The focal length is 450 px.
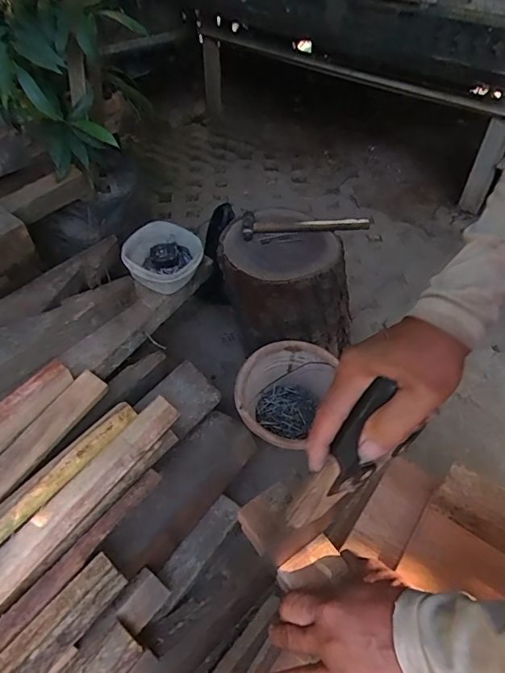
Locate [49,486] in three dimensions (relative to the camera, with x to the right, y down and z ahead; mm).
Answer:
(-336, 248, 745)

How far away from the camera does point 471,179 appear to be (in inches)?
60.98

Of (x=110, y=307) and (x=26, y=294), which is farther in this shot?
(x=26, y=294)

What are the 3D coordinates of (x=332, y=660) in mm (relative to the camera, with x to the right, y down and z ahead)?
(63, 254, 352)

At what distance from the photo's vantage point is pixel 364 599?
1.219 ft

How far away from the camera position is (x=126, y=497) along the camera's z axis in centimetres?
75.9

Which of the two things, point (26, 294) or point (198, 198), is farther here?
point (198, 198)

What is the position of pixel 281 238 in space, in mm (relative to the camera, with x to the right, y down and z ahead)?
(65, -222, 1016)

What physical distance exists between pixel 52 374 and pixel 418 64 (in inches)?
56.90

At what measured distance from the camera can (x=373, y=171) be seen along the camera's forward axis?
6.009ft

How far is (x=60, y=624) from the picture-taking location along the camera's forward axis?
640 mm

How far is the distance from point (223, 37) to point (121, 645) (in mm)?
2436

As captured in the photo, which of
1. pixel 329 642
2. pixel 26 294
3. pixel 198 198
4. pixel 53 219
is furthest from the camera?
pixel 198 198

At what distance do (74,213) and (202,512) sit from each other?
85.9 centimetres

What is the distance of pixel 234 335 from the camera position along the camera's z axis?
1.295 m

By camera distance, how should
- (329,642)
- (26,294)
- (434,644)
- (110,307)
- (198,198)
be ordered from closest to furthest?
(434,644) → (329,642) → (110,307) → (26,294) → (198,198)

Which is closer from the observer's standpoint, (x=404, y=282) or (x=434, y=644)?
(x=434, y=644)

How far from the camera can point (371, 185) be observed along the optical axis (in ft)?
5.839

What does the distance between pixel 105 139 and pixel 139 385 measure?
27.60 inches

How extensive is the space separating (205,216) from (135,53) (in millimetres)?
1092

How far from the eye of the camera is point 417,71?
1457 millimetres

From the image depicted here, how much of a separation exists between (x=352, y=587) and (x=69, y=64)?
1286 millimetres

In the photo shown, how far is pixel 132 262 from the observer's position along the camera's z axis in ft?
3.282
